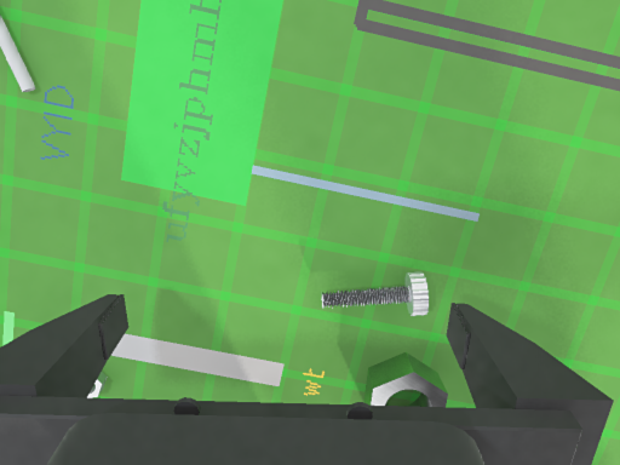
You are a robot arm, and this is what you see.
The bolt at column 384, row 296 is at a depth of 155 mm.
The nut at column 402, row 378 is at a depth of 158 mm.
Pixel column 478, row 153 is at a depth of 152 mm.
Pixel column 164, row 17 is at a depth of 141 mm.
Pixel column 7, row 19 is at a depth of 141 mm.
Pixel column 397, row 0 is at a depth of 140 mm.
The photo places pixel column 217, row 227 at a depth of 158 mm.
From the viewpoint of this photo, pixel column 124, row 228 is 158 mm away.
